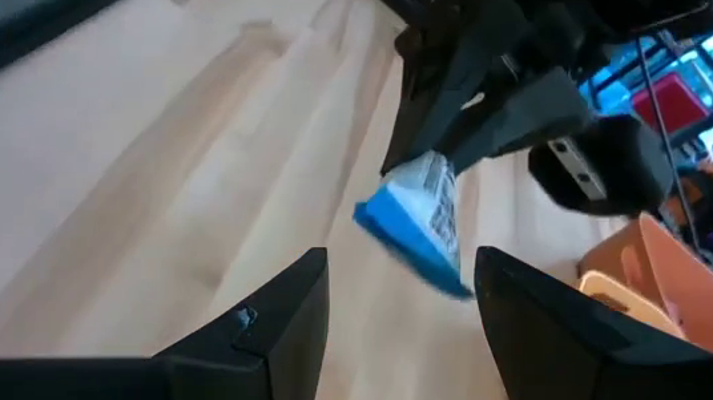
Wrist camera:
Q: What's the distance between the spot at (x=581, y=363) and the spot at (x=347, y=84)?
a. 164 mm
b. 348 mm
c. 739 mm
d. 77 mm
A: b
Q: Camera distance of the spot at (x=391, y=0)?
a. 1350 mm
b. 322 mm
c. 837 mm
d. 519 mm
A: d
Q: The spot at (x=303, y=181) is less than 100 mm from camera, true?
a. No
b. Yes
A: a
Q: How far do you reckon the spot at (x=391, y=0) is from the spot at (x=258, y=182)?
a. 353 mm
b. 192 mm
A: a
Q: Tell me which of the spot at (x=542, y=5) and the spot at (x=186, y=190) is more distant from the lens.
a. the spot at (x=542, y=5)
b. the spot at (x=186, y=190)
A: b
Q: Along the viewing direction, how far away is the spot at (x=258, y=182)?
a. 541 mm
b. 272 mm
c. 1077 mm
d. 136 mm
A: b
Q: Of the two, the spot at (x=347, y=84) and the spot at (x=581, y=363), which is closest to the camera?
a. the spot at (x=347, y=84)
b. the spot at (x=581, y=363)
A: b
